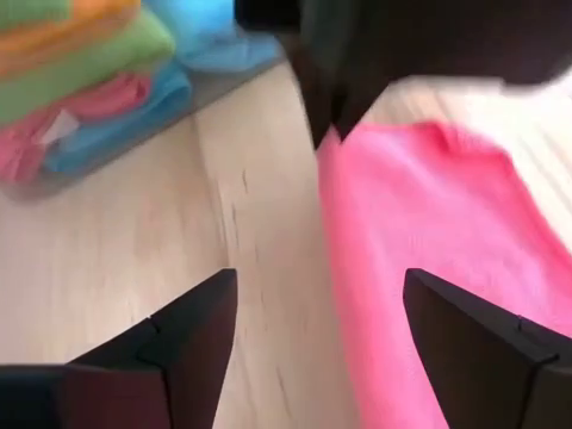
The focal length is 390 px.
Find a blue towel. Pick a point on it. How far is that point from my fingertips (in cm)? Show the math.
Where the fingertips would meet: at (327, 283), depth ≈ 10.9 cm
Blue towel: at (98, 141), depth ≈ 21.9 cm
Forward = object depth − fingertip depth = 21.9 − 10.9 = 11.0 cm
Right of the fingertips ≈ -11.9 cm
Down from the fingertips ≈ -6.2 cm
Straight-line distance = √(forward² + right² + down²) = √(11.0² + (-11.9)² + (-6.2)²) = 17.4 cm
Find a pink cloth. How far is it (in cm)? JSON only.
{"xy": [429, 209], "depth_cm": 20.8}
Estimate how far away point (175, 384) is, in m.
0.064
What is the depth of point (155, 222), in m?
0.215
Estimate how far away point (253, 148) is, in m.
0.242
